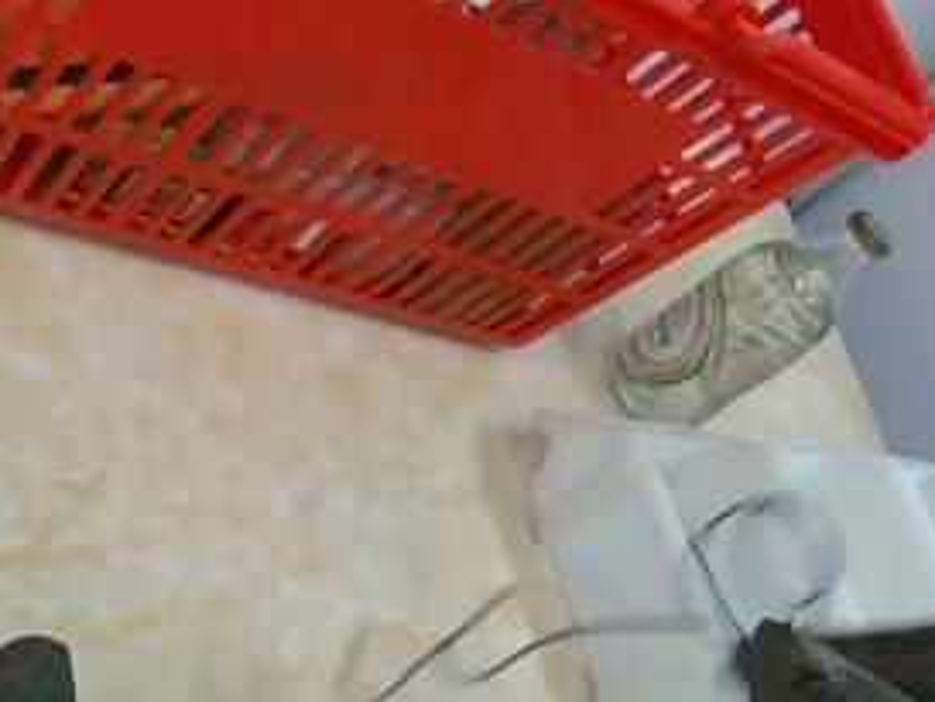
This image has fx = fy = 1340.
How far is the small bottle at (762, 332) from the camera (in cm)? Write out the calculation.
Actual size ~ 6.0 cm
Edges: (720, 273), (785, 364)
Size in pixels = sqrt((785 - 720)**2 + (364 - 273)**2) = 112 px
Depth = focal length * actual size / size in pixels = 1340 * 6.0 / 112 = 71.8 cm
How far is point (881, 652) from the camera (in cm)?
37.7
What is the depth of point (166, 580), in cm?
51.0
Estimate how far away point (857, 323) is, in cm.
107.7
